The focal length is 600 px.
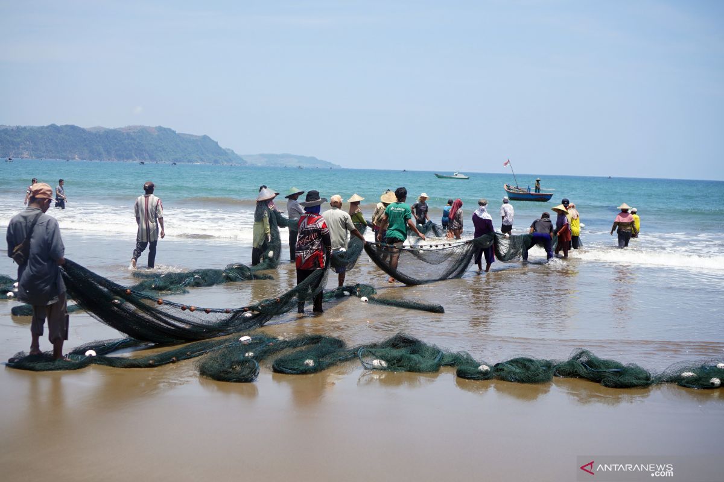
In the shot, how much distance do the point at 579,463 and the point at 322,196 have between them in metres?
51.8

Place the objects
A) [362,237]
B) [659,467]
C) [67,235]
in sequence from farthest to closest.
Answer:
[67,235]
[362,237]
[659,467]

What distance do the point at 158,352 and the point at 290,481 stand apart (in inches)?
114

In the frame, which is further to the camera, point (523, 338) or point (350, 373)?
point (523, 338)

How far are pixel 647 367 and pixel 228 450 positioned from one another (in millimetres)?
4406

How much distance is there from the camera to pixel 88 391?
4746 millimetres

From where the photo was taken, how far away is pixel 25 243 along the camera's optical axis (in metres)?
4.93

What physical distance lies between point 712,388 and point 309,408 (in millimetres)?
3580

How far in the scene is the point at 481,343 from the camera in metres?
6.80

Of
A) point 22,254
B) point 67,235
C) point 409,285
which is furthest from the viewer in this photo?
point 67,235

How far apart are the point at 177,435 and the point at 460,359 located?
2.70 m

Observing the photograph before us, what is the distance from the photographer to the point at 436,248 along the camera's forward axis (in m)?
11.1

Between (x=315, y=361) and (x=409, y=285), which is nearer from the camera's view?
(x=315, y=361)

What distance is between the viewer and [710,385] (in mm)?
5281

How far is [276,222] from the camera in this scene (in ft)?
36.5

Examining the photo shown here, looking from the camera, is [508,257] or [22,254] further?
[508,257]

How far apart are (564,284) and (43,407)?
908cm

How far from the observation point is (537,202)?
41.3m

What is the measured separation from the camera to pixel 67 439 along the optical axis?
3.90 meters

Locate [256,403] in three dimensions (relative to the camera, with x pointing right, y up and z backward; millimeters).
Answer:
(-825, -1271, -4652)

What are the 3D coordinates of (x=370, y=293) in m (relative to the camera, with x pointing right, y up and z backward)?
(0.12, -0.77, -8.82)

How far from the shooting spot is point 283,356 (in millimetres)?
5684

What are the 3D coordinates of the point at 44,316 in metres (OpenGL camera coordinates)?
(-2.75, -0.66, -5.17)
